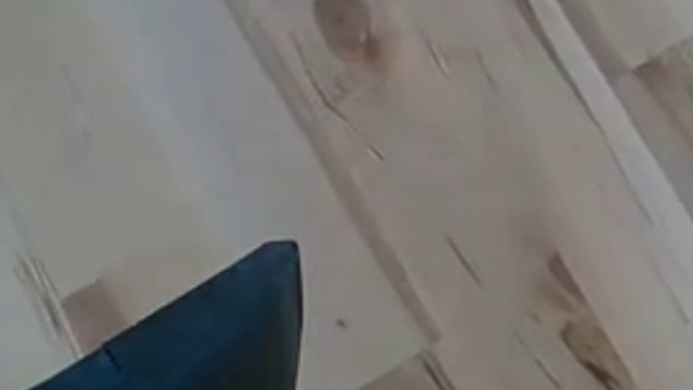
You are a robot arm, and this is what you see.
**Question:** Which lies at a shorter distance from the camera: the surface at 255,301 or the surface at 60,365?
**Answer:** surface at 255,301

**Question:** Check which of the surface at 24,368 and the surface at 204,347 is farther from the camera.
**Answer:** surface at 24,368

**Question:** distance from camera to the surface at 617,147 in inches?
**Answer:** 10

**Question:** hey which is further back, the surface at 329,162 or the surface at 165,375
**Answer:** surface at 329,162

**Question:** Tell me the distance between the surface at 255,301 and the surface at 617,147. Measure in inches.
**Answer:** 8

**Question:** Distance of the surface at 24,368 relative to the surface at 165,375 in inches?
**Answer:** 7

